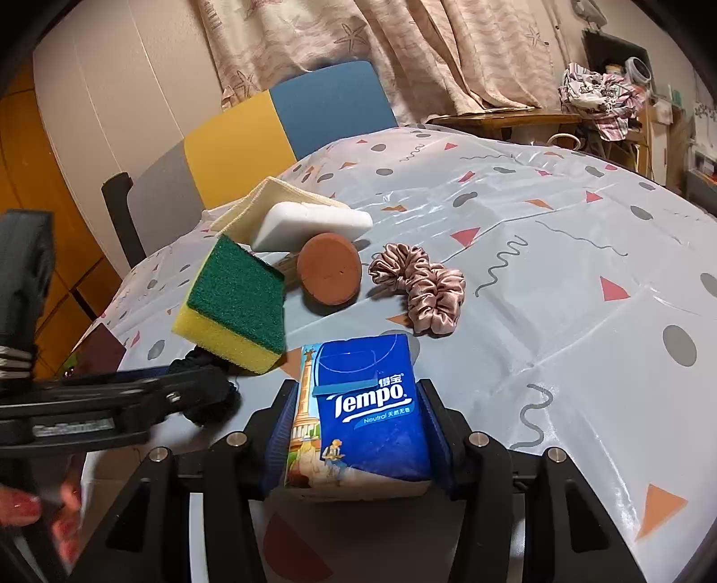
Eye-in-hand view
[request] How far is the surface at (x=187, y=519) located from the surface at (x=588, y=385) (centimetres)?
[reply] 16.4 cm.
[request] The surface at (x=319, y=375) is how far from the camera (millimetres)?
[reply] 116 mm.
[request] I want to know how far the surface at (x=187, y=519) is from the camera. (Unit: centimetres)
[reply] 5.2 cm.
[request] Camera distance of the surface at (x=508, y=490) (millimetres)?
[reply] 51 mm.
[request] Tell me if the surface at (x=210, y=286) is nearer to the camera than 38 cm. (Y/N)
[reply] Y.
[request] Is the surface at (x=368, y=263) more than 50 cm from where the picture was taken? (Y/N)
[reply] N.
